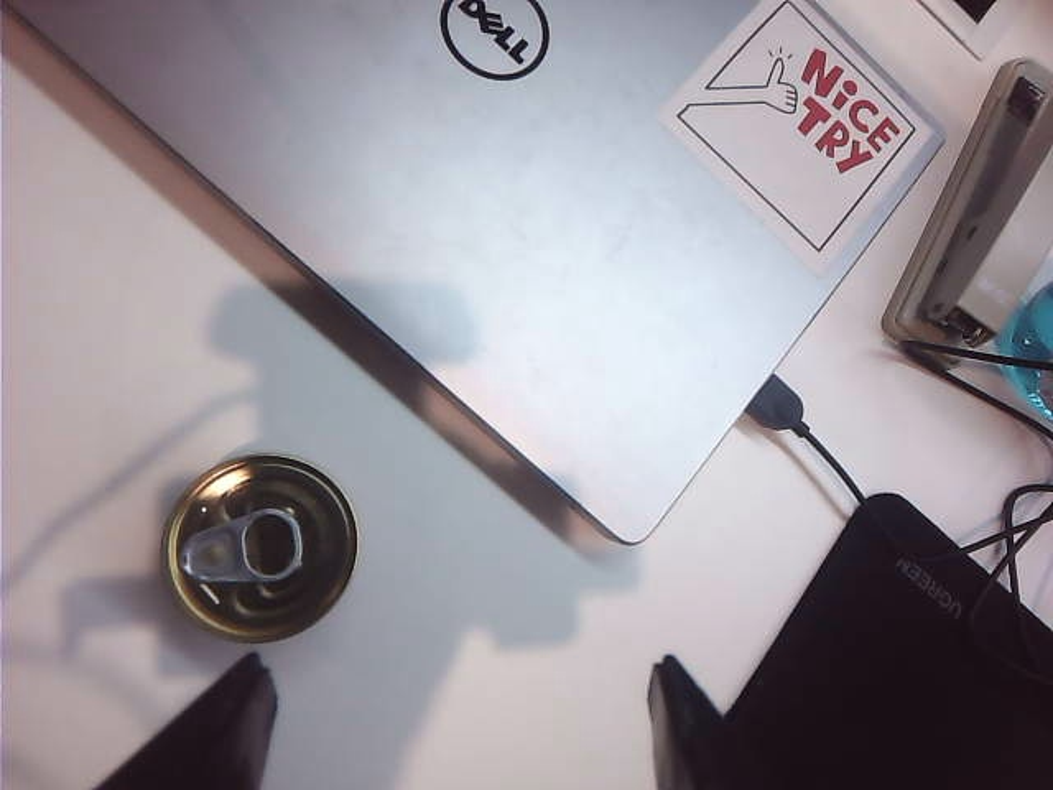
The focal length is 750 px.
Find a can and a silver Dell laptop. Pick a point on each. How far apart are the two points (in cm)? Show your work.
Can: pixel (260, 534), depth ≈ 22.1 cm
Silver Dell laptop: pixel (469, 163), depth ≈ 26.4 cm
Difference across the image ≈ 13.5 cm
Depth difference = 26.4 - 22.1 = 4.3 cm
Distance = √(difference across the image² + depth difference²) = √(13.5² + 4.3²) = 14.2 cm
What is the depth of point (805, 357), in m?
0.308
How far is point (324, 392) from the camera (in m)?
0.263
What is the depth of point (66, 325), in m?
0.248
